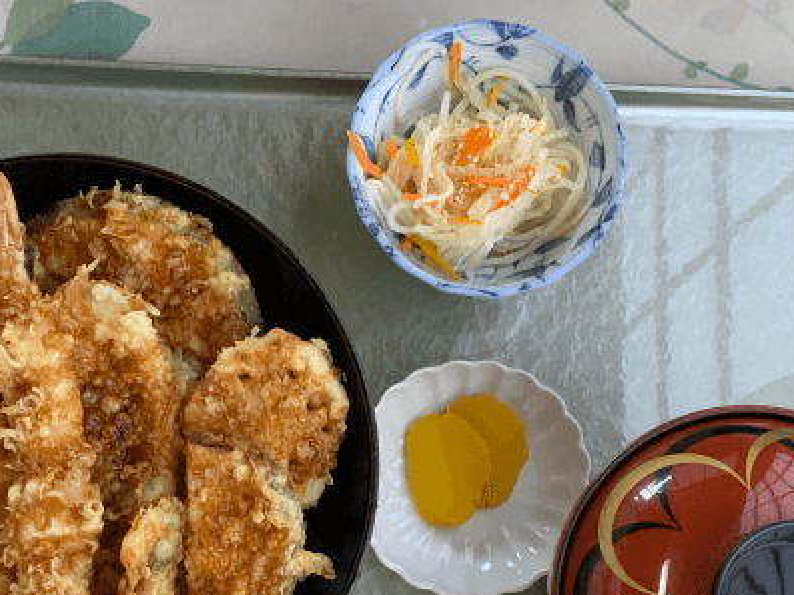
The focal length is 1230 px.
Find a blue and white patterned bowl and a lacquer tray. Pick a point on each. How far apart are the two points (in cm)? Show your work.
Blue and white patterned bowl: at (564, 105), depth ≈ 42.1 cm
Lacquer tray: at (612, 341), depth ≈ 44.1 cm
Gap across the image ≈ 8.2 cm
Depth gap = 44.1 - 42.1 = 2.0 cm
Total distance = √(gap across the image² + depth gap²) = √(8.2² + 2.0²) = 8.4 cm
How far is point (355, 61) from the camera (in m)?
0.453
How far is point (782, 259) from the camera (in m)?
0.450
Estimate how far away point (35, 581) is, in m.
0.363
